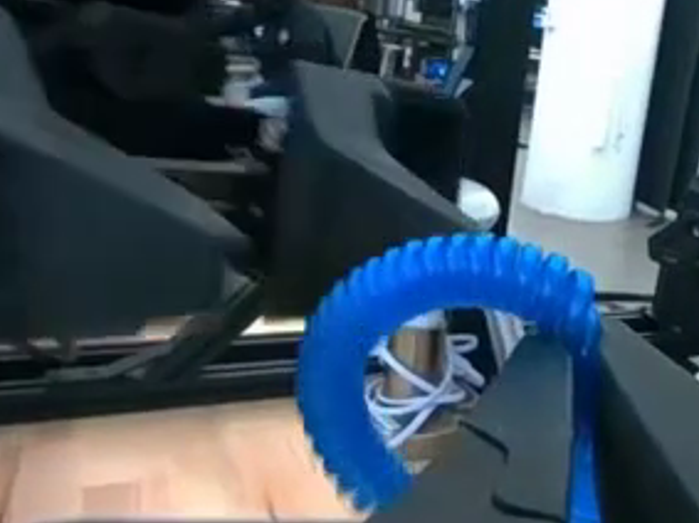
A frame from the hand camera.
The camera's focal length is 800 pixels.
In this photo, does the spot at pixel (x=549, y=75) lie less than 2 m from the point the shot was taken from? No
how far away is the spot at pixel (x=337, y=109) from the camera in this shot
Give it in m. Depth: 0.166 m.
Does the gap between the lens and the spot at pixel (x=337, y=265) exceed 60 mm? Yes
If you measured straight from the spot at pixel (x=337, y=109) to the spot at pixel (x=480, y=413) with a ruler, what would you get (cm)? Best guess: 10.0 cm.
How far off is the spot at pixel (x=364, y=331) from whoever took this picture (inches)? That's 4.1 in.
